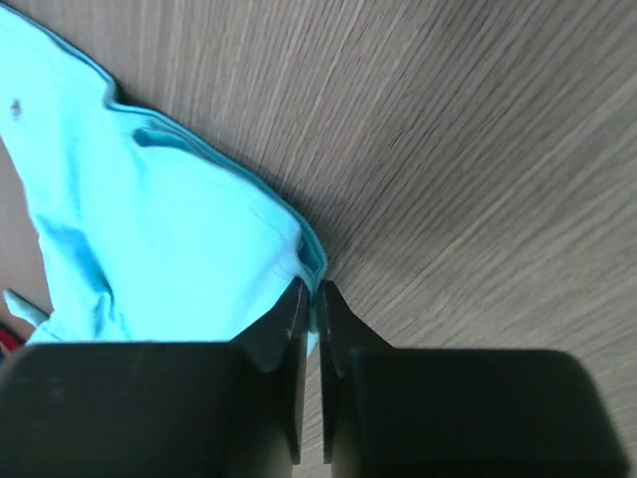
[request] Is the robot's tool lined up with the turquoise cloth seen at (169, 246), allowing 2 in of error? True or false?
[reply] false
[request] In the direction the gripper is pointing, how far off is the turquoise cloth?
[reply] 2.4 in
